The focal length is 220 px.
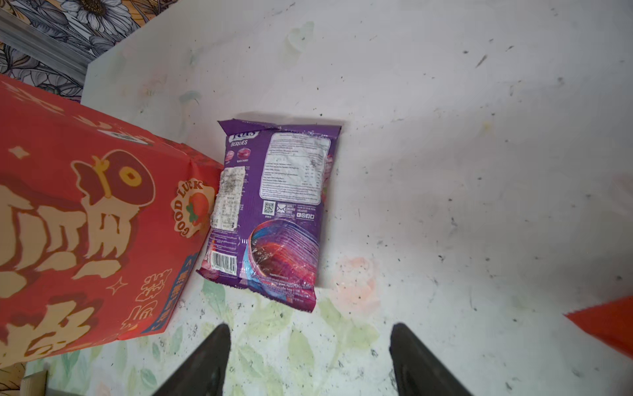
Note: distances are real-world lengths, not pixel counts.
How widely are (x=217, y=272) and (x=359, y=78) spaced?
218 millimetres

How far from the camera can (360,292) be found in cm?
18.1

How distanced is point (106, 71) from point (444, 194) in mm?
678

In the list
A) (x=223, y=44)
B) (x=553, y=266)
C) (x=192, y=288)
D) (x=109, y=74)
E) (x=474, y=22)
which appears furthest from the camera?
(x=109, y=74)

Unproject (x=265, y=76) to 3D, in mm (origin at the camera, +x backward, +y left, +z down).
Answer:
(-266, 54, -149)

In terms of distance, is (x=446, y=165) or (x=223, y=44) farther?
(x=223, y=44)

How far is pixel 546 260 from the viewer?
136mm

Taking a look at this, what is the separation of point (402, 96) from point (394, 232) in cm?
11.0

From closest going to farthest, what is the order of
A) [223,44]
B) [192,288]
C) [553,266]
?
[553,266]
[192,288]
[223,44]

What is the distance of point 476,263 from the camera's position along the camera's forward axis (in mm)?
151

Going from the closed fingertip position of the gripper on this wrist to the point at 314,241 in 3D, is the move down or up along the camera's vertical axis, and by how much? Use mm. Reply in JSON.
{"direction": "up", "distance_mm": 26}

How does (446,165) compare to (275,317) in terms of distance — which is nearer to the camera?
(446,165)

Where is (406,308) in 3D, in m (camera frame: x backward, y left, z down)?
(-0.165, -0.071, 0.069)

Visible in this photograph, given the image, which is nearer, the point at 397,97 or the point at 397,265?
the point at 397,265

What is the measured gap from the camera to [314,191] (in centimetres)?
19.0

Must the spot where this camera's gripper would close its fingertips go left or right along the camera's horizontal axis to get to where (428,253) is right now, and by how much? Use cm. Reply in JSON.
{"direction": "right", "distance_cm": 8.8}

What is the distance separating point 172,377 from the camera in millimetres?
66

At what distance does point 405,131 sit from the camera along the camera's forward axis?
0.606ft

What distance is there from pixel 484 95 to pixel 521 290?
0.421 feet

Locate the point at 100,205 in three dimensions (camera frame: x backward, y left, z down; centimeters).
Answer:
(-14.9, 14.1, -0.3)

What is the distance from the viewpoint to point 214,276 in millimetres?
212

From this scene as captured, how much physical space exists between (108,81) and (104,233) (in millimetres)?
493

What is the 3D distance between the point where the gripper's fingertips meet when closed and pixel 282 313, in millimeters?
125

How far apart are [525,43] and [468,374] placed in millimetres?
217

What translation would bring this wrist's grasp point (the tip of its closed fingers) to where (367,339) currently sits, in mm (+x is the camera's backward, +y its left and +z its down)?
(-80, -46, 45)

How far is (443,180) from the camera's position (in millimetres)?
166

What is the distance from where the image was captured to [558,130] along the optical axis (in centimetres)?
14.3
